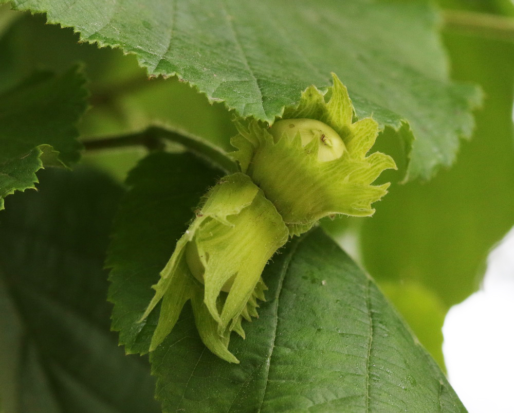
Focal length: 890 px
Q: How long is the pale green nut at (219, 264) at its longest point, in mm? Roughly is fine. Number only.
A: 33
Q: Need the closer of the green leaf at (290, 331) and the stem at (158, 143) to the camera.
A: green leaf
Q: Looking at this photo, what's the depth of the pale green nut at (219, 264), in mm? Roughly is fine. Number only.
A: 146
